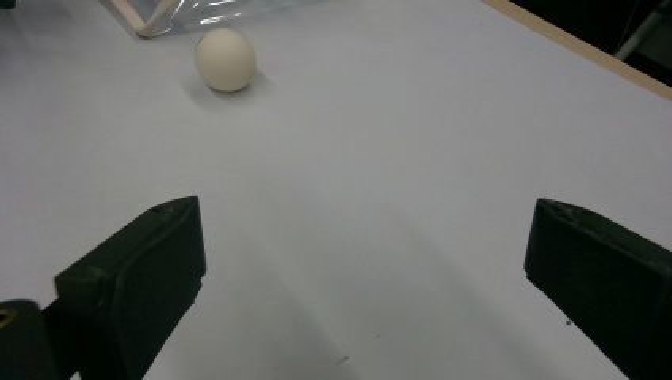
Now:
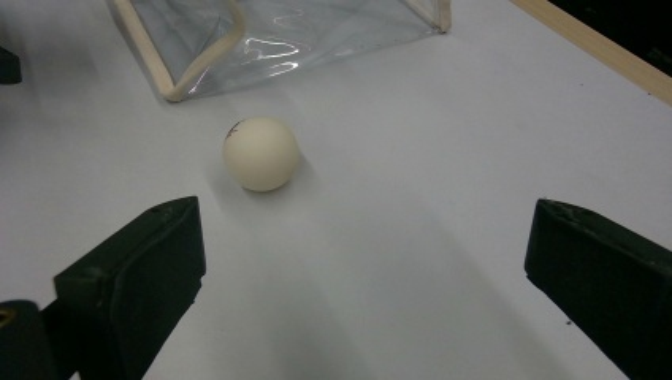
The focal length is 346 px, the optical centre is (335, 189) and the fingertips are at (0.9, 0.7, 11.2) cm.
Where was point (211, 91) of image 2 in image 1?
[177, 29]
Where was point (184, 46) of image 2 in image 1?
out of view
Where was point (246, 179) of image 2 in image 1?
[214, 80]
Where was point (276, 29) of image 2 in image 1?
out of view
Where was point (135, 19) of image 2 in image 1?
out of view
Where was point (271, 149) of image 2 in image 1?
[233, 54]
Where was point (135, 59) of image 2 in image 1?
[106, 8]
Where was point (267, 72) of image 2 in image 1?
[222, 15]
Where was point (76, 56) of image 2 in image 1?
[52, 6]
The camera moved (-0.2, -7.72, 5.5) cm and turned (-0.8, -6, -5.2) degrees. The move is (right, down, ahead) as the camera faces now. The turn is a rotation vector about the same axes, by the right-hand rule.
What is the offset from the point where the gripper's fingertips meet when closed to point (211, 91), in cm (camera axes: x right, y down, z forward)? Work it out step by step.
Match in image 1: (177, 29)
Lens distortion: small
Corrected for the turn = (177, 29) rotated by (0.8, 6, 5.2) degrees = (233, 18)
Shift in y = 18 - 91 = -73 px
Pixels from centre = 18 - 189 = -171 px
Depth = (focal length * move down - pixels from centre * move ahead) / shift = (346 * (-7.72) - (-171) * 5.5) / (-73) = (-2671.12 - (-940.5)) / (-73) = -1730.62 / (-73) = 23.7 cm
Right of the camera = (x - centre x) * depth / focal length = (211 - 335) * 23.7 / 346 = -8.5 cm
Down from the camera = (y - centre y) * depth / focal length = (91 - 189) * 23.7 / 346 = -6.7 cm
From the fingertips = (right, down, depth) - fingertips = (-8.5, -6.7, 23.7) - (0.9, 0.7, 11.2) = (-9.4, -7.4, 12.5) cm
If I closed now, would that point be between the fingertips? no
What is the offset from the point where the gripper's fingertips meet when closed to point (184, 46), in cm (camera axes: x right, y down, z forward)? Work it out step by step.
Match in image 1: out of view, so can't triangulate
Depth: about 25.9 cm
Right of the camera = (x - centre x) * depth / focal length = (184 - 335) * 25.9 / 346 = -11.3 cm
Down from the camera = (y - centre y) * depth / focal length = (46 - 189) * 25.9 / 346 = -10.7 cm
From the fingertips = (right, down, depth) - fingertips = (-11.3, -10.7, 25.9) - (0.9, 0.7, 11.2) = (-12.2, -11.4, 14.7) cm
If I closed now, would that point be between the fingertips? no
